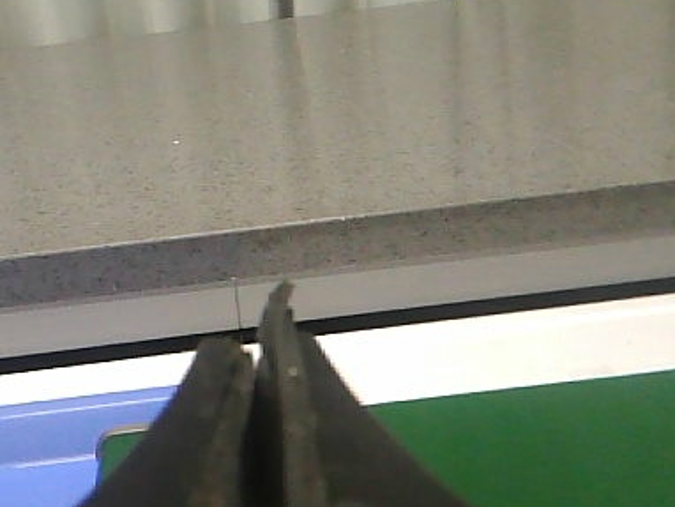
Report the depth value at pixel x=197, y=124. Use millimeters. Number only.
804

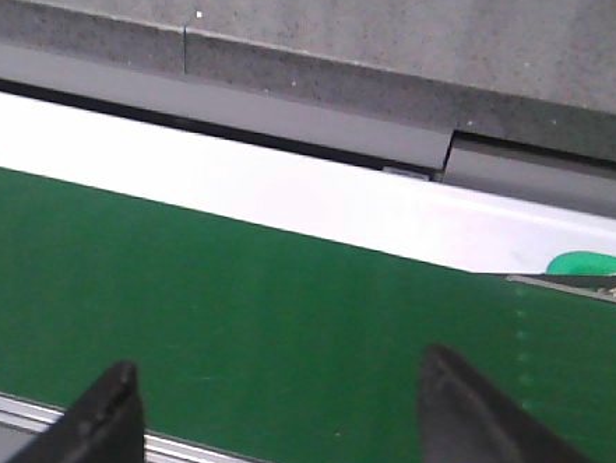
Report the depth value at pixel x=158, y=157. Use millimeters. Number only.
562

